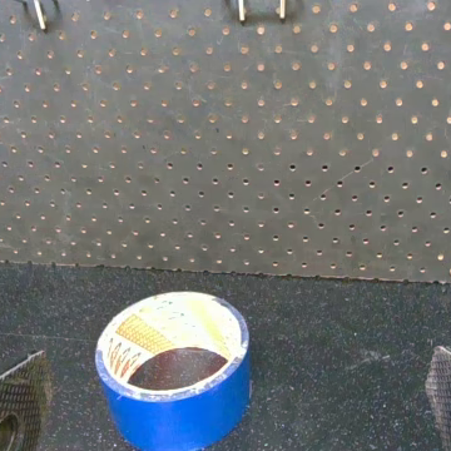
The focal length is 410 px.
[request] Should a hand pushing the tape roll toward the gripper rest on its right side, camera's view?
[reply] no
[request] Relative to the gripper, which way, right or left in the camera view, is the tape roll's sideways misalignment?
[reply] left
